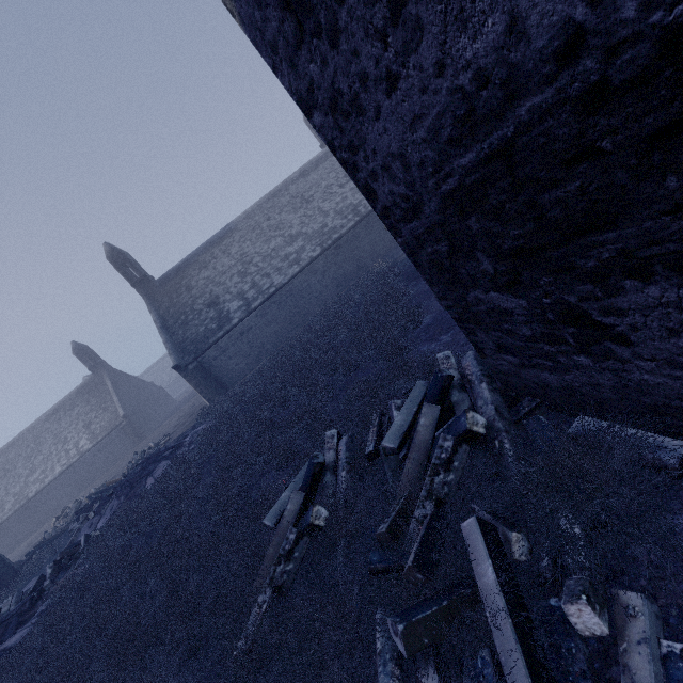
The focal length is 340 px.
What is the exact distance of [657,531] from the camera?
1959mm

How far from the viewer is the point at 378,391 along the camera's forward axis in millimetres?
5547

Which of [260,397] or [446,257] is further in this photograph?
[260,397]

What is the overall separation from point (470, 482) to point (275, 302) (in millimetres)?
19982

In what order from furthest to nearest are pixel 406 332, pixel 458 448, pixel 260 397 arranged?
pixel 260 397, pixel 406 332, pixel 458 448

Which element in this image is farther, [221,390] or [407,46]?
[221,390]

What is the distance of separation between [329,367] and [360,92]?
705 centimetres

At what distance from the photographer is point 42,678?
5.45 meters

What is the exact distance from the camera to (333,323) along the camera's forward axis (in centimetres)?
1323

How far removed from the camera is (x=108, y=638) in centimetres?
509

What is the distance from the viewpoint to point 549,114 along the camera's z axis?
4.85 ft

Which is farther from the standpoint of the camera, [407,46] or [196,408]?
[196,408]

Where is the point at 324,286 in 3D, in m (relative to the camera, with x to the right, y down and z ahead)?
(-1.09, -3.62, 22.48)

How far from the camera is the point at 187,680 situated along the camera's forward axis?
11.4 feet

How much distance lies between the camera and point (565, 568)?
211 cm

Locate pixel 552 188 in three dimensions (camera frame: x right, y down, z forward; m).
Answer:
(1.05, -0.76, 1.70)

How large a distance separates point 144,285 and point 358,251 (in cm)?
1575

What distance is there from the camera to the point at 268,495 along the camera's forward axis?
16.8 ft

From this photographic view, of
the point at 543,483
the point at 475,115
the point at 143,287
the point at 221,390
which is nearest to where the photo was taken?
the point at 475,115

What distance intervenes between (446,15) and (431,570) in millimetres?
3169

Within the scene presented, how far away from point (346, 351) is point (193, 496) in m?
5.21

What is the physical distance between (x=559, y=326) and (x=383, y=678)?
2519 mm

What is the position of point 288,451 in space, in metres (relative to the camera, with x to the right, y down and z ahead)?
(-1.03, 2.16, 6.68)
